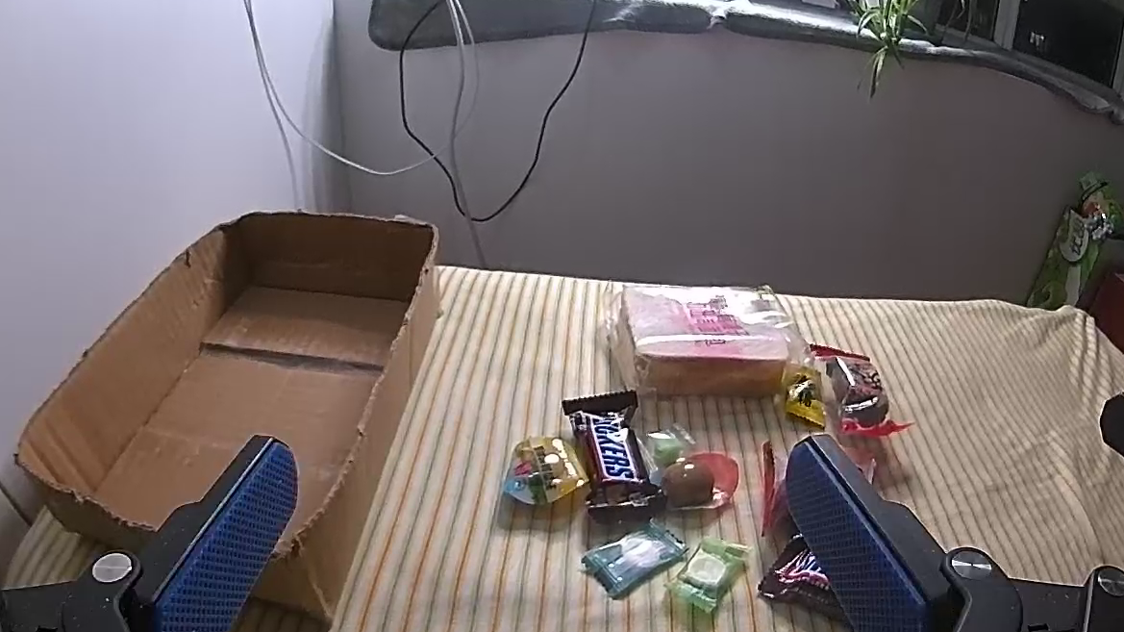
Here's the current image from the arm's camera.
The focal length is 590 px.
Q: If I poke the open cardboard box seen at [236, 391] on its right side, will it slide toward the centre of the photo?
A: no
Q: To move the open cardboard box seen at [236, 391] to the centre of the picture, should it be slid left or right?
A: right
